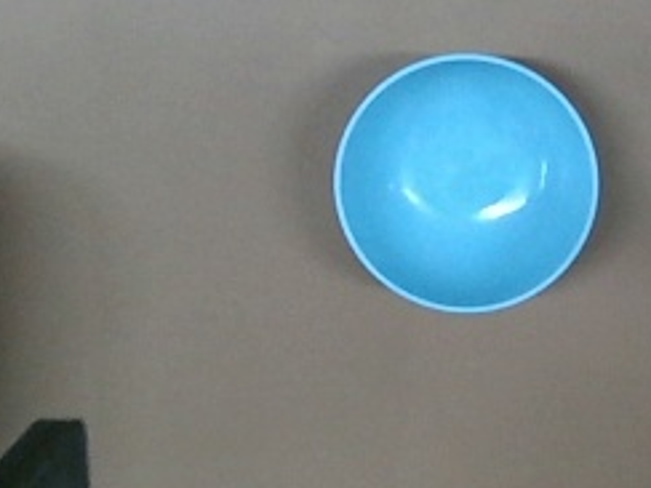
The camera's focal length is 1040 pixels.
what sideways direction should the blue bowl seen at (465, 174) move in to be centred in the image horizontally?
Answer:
left
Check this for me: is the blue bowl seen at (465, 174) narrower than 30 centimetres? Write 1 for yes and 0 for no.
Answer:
1
